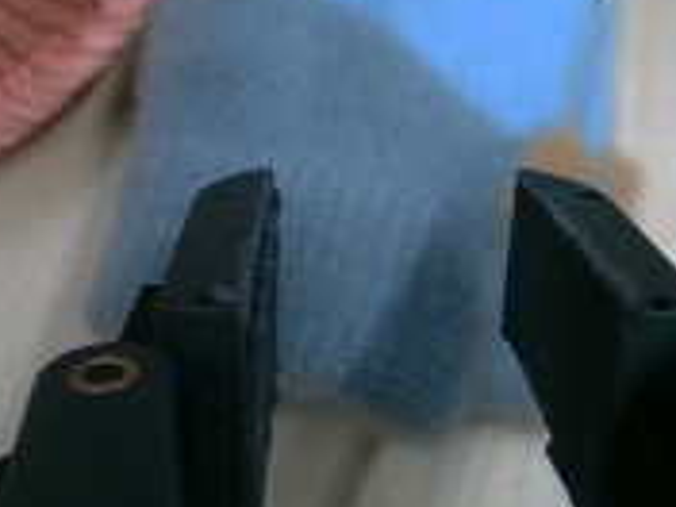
Question: Which is closer to the camera if you compare the spot at pixel <101, 136> and the spot at pixel <193, 374>?
Answer: Looking at the spot at pixel <101, 136> and the spot at pixel <193, 374>, the camera sits closer to the spot at pixel <193, 374>.

Question: I need to know: is the spot at pixel <59, 193> nearer the camera than the spot at <355, 167> is?
Answer: No.

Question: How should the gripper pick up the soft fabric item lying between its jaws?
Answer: Pinch a fold and lift gently

Question: closer to camera: the spot at pixel <535, 71> or the spot at pixel <51, 443>?
Answer: Weighing the spot at pixel <535, 71> against the spot at pixel <51, 443> for camera distance, the nearer is the spot at pixel <51, 443>.

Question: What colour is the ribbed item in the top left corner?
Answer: It is a pinkish coral colour.

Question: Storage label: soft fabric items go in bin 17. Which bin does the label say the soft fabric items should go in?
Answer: They should go in bin 17.

Question: Guess how far the spot at pixel <144, 1> is from the lens.
Answer: The spot at pixel <144, 1> is at a depth of 132 millimeters.

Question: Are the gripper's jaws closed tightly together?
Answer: No, there is a wide gap between them.

